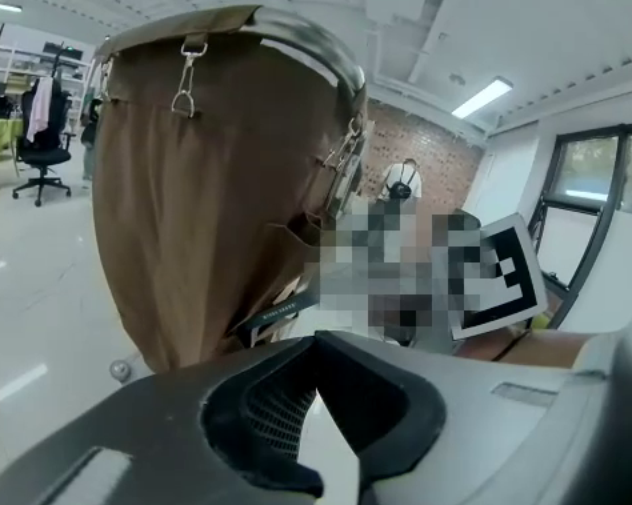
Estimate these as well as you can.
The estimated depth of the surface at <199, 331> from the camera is 21.3 centimetres.
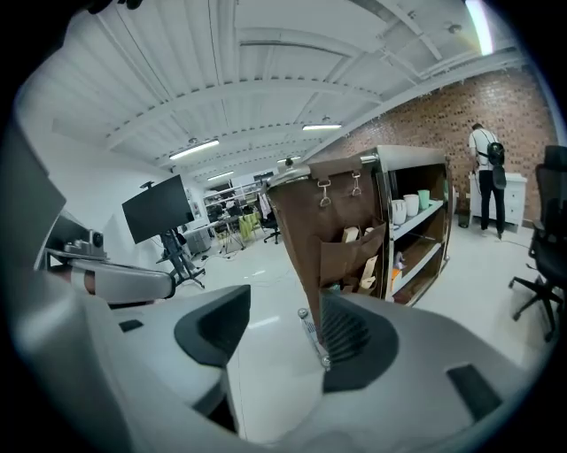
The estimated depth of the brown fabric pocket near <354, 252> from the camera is 32.8 centimetres.
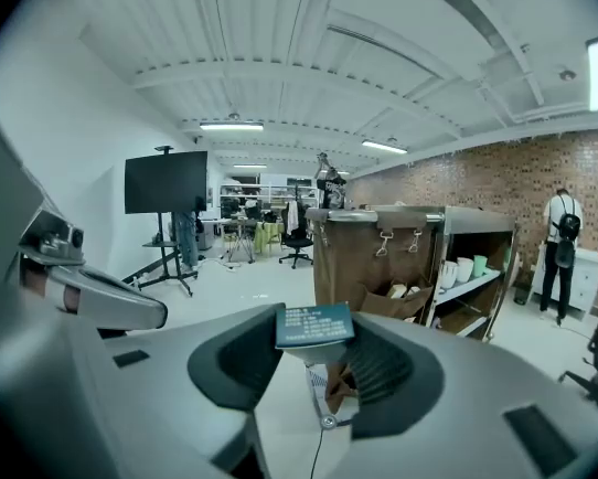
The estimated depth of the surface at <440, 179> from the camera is 264.3 centimetres.
